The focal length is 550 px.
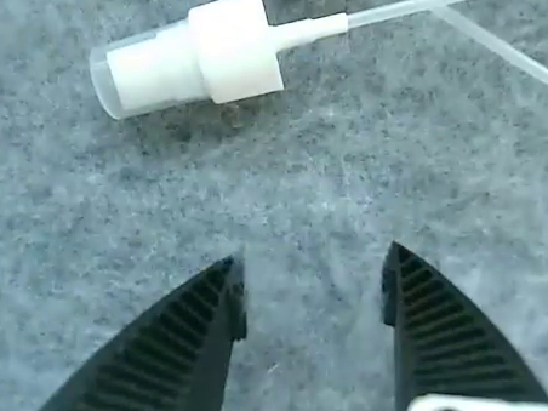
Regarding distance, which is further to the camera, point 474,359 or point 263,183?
point 263,183

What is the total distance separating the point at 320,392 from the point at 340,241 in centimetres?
3.5

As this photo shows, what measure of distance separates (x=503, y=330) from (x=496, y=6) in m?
0.08

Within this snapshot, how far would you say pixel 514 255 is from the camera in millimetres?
130

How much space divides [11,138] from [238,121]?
2.18 inches

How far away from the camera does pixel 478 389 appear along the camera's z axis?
85 millimetres

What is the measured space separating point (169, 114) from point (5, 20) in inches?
1.85

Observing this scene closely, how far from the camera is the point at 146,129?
0.13 m

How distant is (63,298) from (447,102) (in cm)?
10.4

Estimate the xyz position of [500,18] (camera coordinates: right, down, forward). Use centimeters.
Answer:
(5.5, -4.5, 13.2)

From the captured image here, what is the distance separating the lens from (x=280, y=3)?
0.437 ft

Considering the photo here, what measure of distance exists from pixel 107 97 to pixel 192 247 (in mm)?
40

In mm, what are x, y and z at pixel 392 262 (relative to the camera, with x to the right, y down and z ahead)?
(27, 13, 126)

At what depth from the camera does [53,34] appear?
13.4cm

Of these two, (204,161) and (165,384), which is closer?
(165,384)

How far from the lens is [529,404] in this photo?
81 mm

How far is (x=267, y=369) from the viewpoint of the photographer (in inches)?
5.14

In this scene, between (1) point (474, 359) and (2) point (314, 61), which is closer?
(1) point (474, 359)

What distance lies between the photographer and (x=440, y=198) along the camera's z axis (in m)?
0.13

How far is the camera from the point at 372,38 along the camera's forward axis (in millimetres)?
133

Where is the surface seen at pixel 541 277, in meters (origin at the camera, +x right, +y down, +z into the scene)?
(0.063, 0.017, 0.130)
